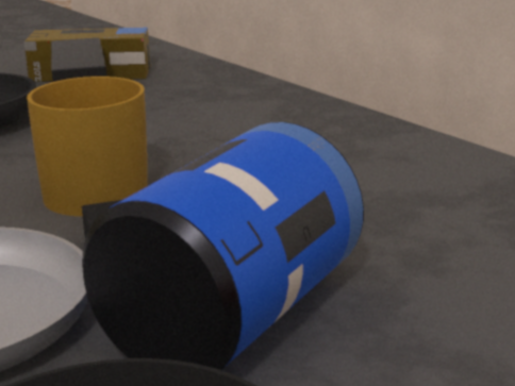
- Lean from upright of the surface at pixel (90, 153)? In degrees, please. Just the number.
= 2
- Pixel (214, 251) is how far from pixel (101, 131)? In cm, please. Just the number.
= 18
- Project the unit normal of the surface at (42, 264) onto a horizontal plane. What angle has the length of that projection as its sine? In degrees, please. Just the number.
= 42
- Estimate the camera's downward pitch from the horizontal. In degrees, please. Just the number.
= 23
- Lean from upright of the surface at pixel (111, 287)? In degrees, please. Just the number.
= 0
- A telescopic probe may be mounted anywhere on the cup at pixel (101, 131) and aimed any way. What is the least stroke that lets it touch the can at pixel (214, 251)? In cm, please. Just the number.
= 8
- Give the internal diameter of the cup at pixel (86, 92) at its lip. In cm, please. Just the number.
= 6
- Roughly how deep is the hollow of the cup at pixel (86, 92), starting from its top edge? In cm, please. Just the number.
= 6
